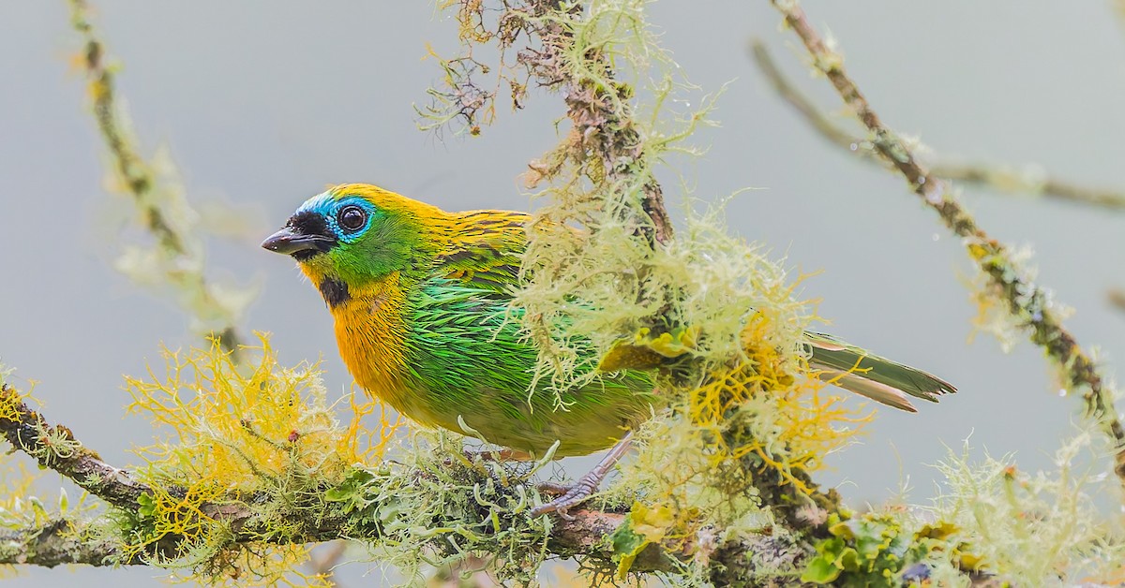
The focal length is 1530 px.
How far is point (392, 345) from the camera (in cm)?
28.8
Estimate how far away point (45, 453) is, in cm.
25.6
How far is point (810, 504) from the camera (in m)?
0.208
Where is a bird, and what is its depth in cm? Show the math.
Position in the image: (476, 335)
Opposite edges: (262, 245), (949, 391)
Size in the image = sqrt((949 - 262)^2 + (391 - 245)^2) = 702 px
Actual size ≈ 13.2 cm
Depth = focal length * actual size / size in the image = 1530 * 13.2 / 702 = 28.8 cm
